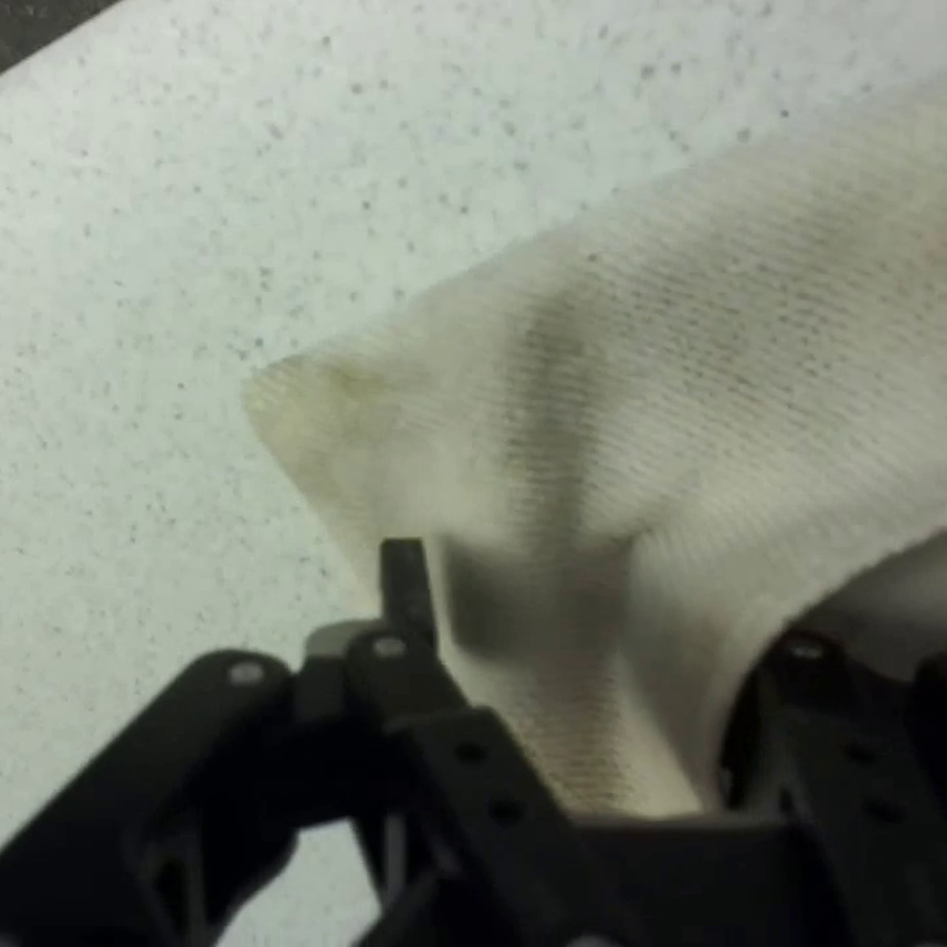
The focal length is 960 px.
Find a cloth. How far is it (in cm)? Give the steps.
Position in the image: (793, 376)
Edges: (700, 166), (876, 635)
Apparent span = √((876 - 700)² + (635 - 166)²) = 501 px
Physical span ≈ 7.2 cm
Distance from the camera = focal length · physical span / apparent span = 960 · 7.2 / 501 = 13.8 cm
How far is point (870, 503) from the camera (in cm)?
13.3
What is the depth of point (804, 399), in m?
0.135
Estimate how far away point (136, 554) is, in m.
0.245
